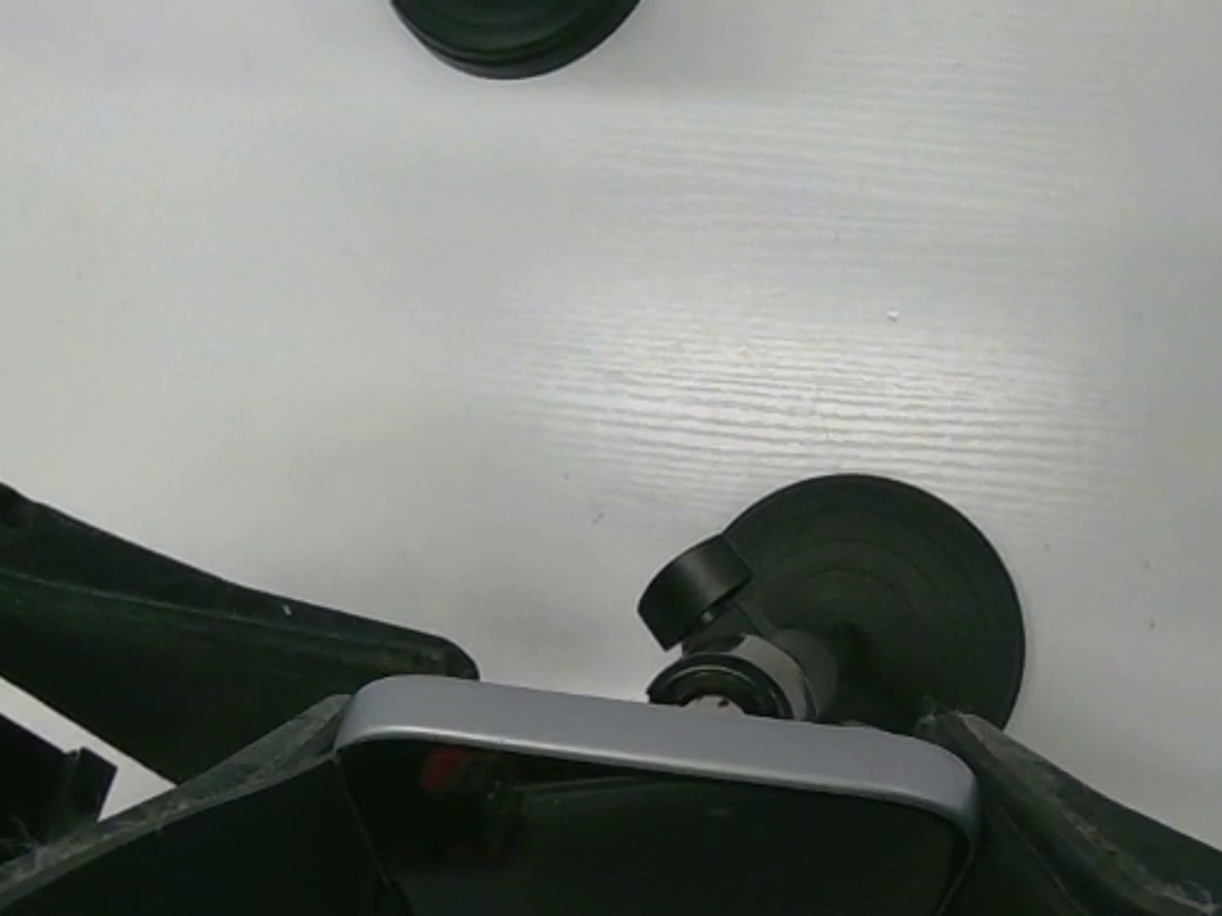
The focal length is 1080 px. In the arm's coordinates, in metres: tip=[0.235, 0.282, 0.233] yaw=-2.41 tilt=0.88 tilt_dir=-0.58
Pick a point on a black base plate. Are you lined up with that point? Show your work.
Black base plate: pixel (879, 573)
Spot straight below the gripper: (653, 723)
Error right in the image ≈ 0.010 m
Error up in the image ≈ 0.020 m
Image right, in the arm's axes = (cos(yaw), sin(yaw)) = (cos(-2.41), sin(-2.41)) = (-0.744, -0.668)
Image up, in the arm's axes = (-sin(yaw), cos(yaw)) = (0.668, -0.744)
Move = error right · image right + error up · image up = 0.010 · (-0.744, -0.668) + 0.020 · (0.668, -0.744) = (0.006, -0.022) m
New position = tip + move = (0.235, 0.282) + (0.006, -0.022) = (0.241, 0.260) m
Distance to move = √(0.006² + (-0.022)²) = 0.023 m
Lined up (within 0.02 m)? 0.023 ≥ 0.02, so no
